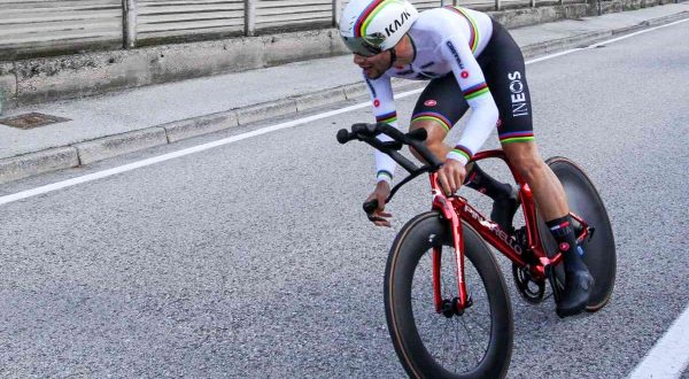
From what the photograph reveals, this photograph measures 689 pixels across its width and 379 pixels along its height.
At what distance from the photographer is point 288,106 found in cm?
1034

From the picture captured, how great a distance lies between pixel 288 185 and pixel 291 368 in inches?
129

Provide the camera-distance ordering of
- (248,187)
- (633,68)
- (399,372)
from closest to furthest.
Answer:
(399,372) < (248,187) < (633,68)

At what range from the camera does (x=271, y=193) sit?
6.88 m

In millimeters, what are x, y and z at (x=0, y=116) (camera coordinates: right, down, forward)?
(-3459, -733, 9133)

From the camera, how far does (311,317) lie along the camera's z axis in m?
4.53

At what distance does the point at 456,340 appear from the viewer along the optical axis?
3561 mm

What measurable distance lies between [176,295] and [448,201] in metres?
1.97

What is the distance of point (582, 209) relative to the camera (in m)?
4.59

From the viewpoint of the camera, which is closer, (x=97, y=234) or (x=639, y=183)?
(x=97, y=234)

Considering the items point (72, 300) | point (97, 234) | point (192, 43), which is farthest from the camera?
point (192, 43)

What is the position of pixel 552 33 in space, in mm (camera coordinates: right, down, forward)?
(4311, -3218, 18781)

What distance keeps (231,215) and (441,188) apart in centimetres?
316

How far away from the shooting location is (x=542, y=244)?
423cm

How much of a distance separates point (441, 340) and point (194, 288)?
72.4 inches

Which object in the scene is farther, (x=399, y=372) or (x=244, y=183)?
(x=244, y=183)

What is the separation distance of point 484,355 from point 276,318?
1311mm

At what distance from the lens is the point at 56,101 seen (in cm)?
998

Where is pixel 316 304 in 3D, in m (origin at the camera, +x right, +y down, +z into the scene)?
(-0.15, 0.60, 4.69)

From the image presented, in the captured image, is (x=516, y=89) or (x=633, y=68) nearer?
(x=516, y=89)

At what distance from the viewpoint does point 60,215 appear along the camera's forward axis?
20.7ft

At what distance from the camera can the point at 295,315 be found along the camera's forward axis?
4559 millimetres

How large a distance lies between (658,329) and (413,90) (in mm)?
8028
